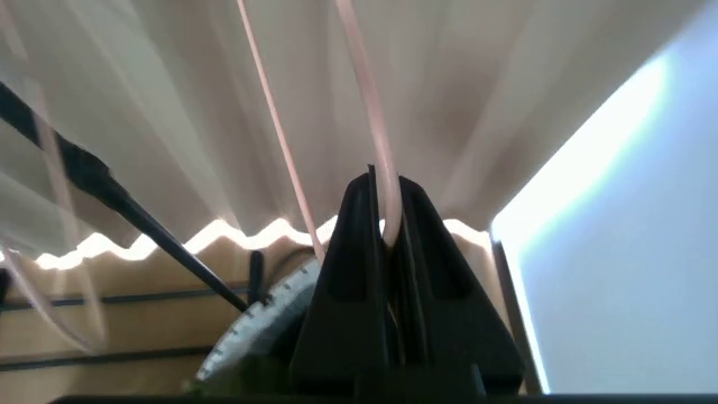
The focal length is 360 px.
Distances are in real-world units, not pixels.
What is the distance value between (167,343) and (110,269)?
1.006ft

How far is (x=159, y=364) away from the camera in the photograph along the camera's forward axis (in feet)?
3.292

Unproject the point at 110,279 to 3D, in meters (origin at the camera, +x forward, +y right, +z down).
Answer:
(1.094, -0.756, 0.236)

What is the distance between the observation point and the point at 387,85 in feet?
2.077

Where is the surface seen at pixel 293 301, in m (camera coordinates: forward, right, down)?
(0.708, -0.126, 0.193)

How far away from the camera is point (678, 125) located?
1.861 feet

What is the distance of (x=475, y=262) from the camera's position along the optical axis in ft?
3.877

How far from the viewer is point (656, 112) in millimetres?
600

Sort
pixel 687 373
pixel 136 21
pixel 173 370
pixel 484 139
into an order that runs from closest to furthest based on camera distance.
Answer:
pixel 136 21
pixel 687 373
pixel 484 139
pixel 173 370

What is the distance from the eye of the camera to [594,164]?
2.450 ft

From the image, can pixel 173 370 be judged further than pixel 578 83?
Yes

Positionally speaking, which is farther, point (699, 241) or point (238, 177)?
point (238, 177)

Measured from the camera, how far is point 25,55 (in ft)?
1.654

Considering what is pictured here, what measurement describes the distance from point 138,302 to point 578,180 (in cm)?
122.3

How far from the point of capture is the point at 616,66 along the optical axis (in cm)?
60.0

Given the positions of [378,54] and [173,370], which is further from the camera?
[173,370]

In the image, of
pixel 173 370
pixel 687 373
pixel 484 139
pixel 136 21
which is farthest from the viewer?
pixel 173 370

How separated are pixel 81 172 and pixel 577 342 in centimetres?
96.1

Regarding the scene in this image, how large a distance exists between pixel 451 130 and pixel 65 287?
119.9cm

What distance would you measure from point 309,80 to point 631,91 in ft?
1.876

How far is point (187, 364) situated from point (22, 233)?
0.562 metres

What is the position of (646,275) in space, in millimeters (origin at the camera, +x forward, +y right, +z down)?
(633, 511, 129)

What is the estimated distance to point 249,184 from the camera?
882 millimetres
